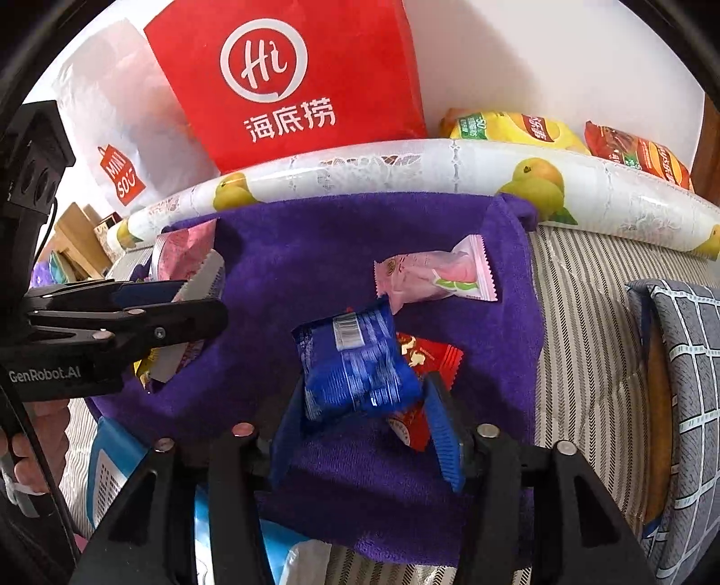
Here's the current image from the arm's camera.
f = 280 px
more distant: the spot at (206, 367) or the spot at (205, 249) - The spot at (205, 249)
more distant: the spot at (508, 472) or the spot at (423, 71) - The spot at (423, 71)
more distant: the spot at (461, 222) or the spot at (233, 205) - The spot at (233, 205)
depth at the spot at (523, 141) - 8 inches
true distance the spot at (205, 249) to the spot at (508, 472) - 10 inches
